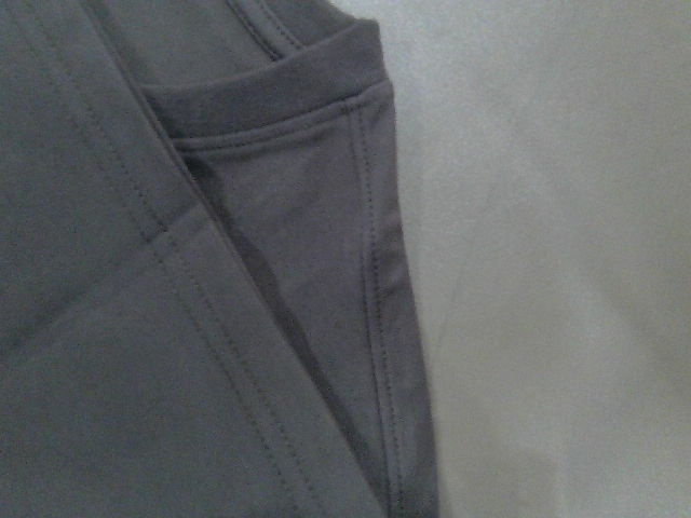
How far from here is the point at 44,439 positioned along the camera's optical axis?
0.15 meters

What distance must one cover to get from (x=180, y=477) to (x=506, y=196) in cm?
12.9

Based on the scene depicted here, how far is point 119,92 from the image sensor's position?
0.498ft

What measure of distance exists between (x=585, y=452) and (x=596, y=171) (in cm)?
8.4

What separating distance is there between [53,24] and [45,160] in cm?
4.2

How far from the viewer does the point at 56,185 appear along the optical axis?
154 millimetres

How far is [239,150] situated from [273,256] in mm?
34

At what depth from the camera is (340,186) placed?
0.494 ft

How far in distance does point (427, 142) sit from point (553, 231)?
0.05 metres

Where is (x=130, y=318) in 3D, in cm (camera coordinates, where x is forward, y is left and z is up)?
(15.1, 6.6, -1.9)

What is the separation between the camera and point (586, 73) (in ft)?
0.49

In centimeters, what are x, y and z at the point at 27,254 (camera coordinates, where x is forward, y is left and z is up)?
(15.4, 9.9, 0.1)

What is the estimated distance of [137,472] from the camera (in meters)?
0.15

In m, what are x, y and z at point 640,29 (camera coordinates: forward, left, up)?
(0.149, -0.088, 0.068)

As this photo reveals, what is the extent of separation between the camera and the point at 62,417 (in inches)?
5.96

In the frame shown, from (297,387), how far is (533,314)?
74 mm

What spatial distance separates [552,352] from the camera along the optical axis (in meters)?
0.15

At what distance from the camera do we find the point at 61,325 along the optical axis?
152 millimetres
